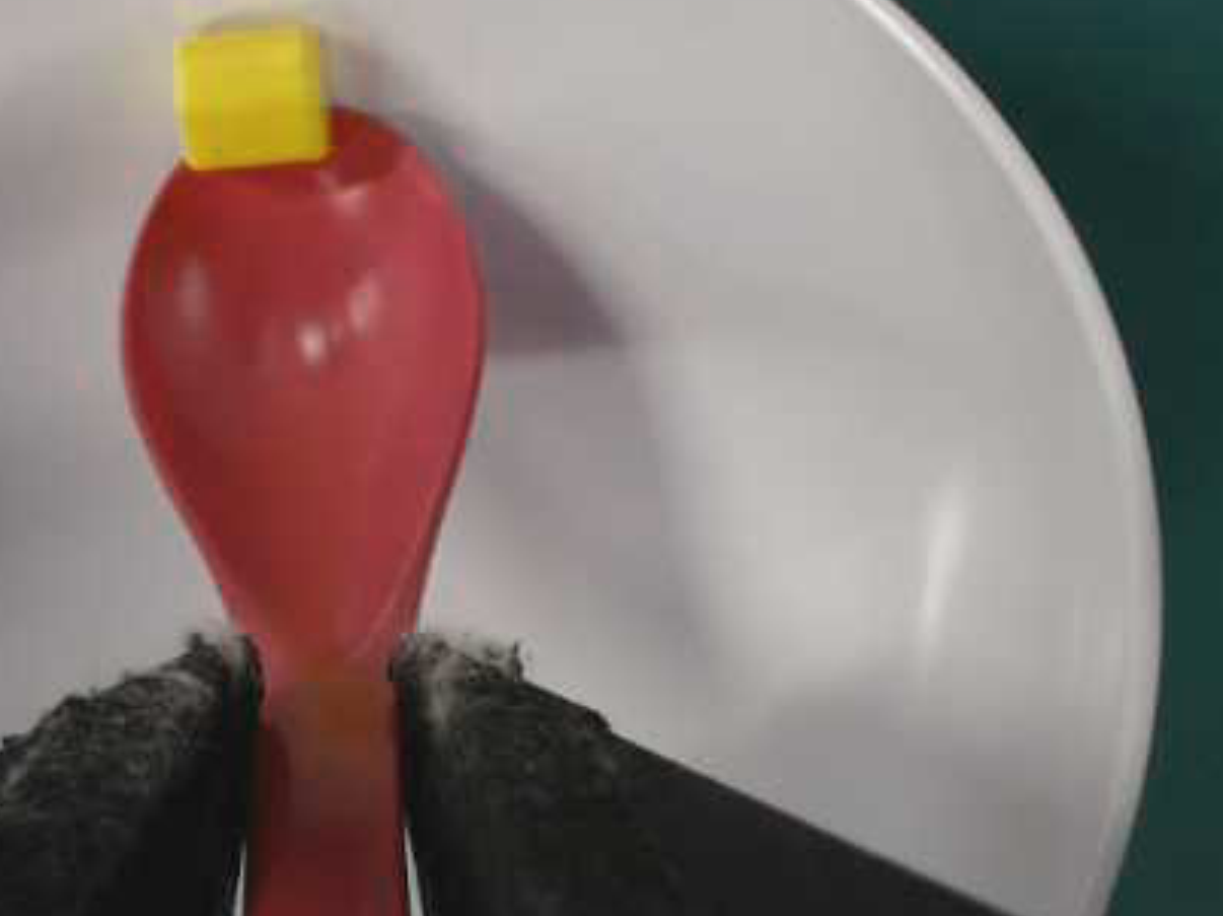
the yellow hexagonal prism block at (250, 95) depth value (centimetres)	20
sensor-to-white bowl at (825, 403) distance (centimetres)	21
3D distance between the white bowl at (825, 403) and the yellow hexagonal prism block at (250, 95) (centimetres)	7
